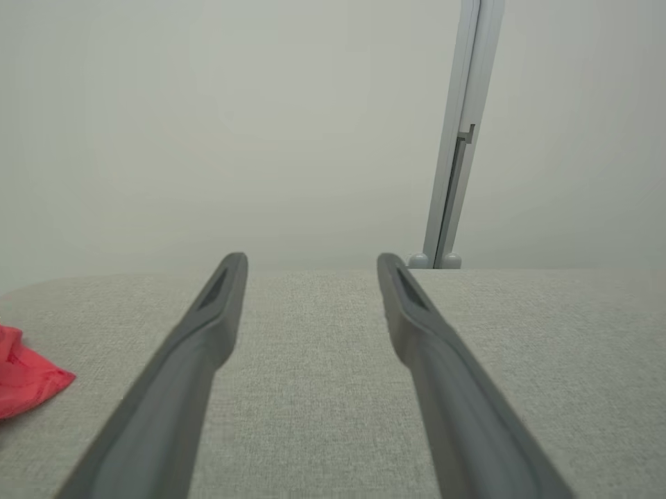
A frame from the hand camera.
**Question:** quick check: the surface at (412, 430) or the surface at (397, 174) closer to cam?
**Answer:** the surface at (412, 430)

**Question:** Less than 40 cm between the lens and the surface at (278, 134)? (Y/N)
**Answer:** N

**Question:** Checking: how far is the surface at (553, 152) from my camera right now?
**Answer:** 63.3 cm

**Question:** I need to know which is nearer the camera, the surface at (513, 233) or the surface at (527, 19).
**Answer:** the surface at (527, 19)

